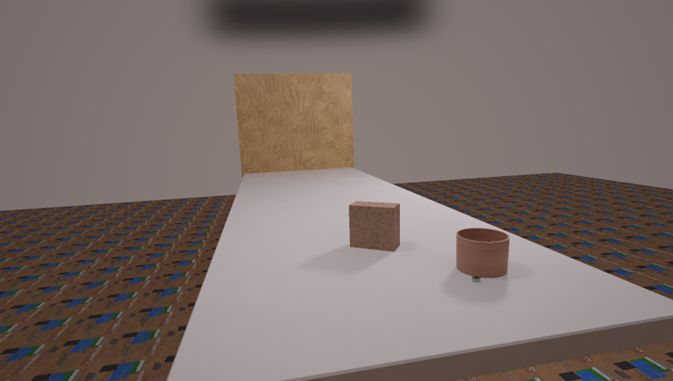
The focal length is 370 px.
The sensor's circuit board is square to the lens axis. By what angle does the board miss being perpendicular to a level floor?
10 deg
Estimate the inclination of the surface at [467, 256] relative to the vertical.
1 deg
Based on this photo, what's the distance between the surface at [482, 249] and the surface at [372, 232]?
18.5cm
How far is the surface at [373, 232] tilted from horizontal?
90 deg
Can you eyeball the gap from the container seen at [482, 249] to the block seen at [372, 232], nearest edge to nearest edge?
10.3cm
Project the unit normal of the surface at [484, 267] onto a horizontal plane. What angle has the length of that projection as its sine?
89 deg
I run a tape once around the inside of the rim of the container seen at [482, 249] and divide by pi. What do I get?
6.6cm
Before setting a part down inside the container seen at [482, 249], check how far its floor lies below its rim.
4.3cm
